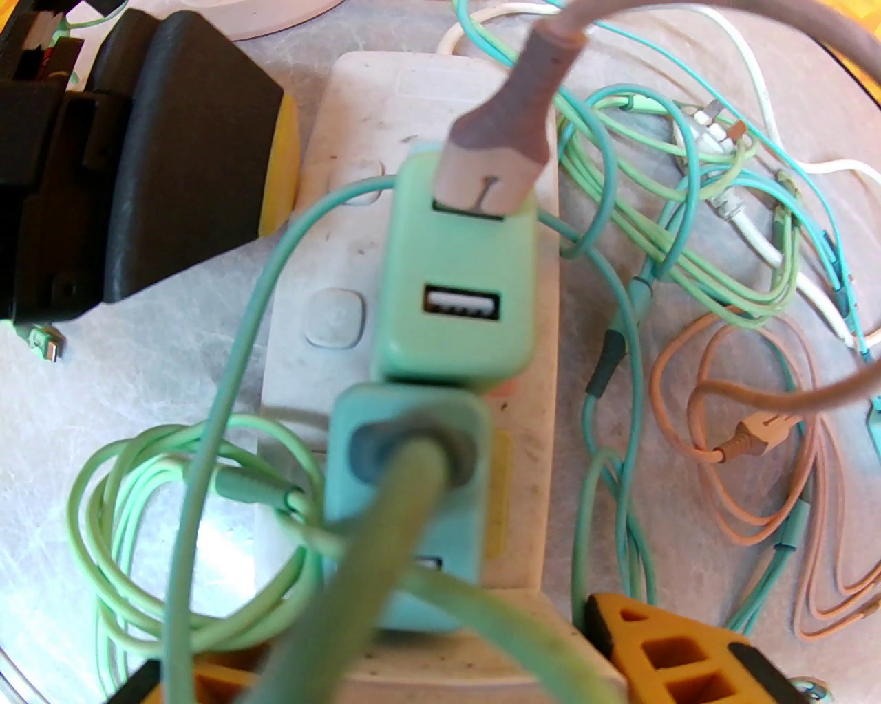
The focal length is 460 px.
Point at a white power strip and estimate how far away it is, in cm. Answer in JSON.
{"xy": [358, 97], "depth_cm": 12.9}
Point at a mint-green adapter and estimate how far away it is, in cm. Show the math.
Pixel: (453, 301)
Edges: (384, 262), (536, 282)
Apparent size = sqrt((536 - 384)^2 + (282 - 262)^2) = 153 px
Real size ≈ 2.4 cm
Distance = focal length * real size / apparent size = 460 * 2.4 / 153 = 7.2 cm
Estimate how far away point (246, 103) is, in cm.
7.6
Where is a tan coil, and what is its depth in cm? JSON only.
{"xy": [754, 434], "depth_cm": 13.6}
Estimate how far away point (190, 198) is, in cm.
7.2
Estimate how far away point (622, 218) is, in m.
0.150
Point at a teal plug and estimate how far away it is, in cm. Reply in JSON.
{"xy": [459, 522], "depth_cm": 6.8}
